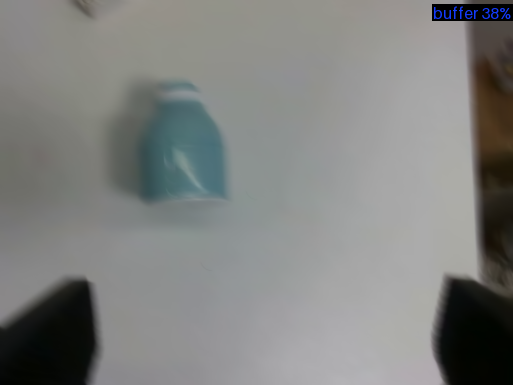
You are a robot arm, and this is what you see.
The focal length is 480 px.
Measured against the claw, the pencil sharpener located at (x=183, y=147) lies left.
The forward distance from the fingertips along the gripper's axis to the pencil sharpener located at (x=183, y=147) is twenty-one centimetres.
